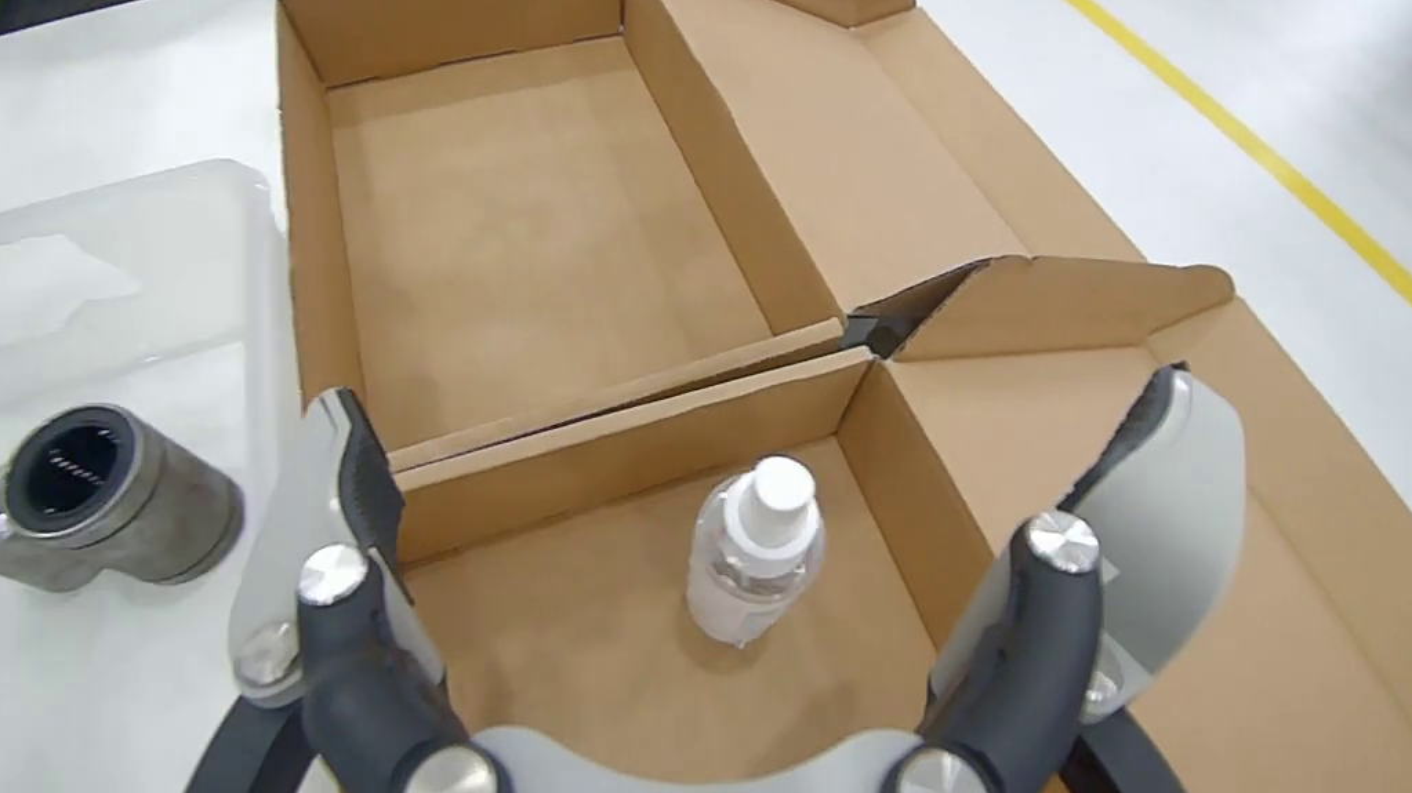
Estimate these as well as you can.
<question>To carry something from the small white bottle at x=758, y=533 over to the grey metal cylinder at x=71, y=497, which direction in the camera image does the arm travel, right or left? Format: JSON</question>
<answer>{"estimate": "left"}</answer>
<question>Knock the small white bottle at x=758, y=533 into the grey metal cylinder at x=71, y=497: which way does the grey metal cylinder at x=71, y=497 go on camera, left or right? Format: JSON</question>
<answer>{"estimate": "left"}</answer>
